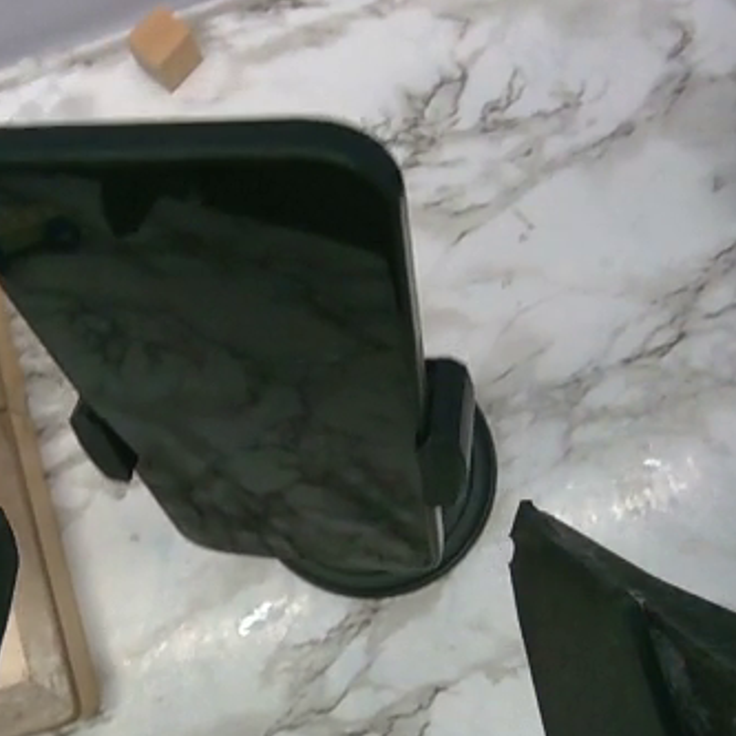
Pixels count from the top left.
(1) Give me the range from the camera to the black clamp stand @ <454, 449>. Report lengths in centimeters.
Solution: 17.1 cm
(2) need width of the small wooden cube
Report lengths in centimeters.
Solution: 3.3 cm
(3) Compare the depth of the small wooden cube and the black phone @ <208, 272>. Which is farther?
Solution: the small wooden cube
